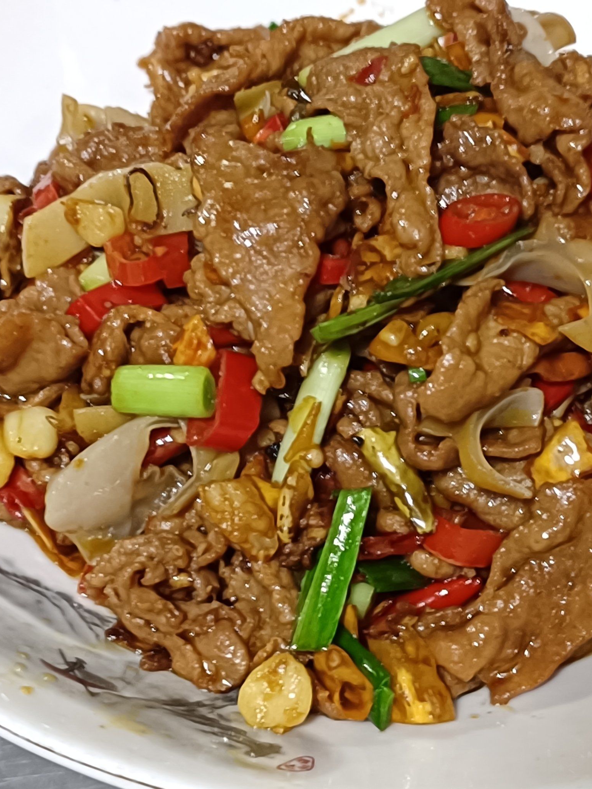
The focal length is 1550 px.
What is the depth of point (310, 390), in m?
0.372
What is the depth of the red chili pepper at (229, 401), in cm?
34.8
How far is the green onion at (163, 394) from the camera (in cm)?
37.7
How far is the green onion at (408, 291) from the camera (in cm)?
36.6
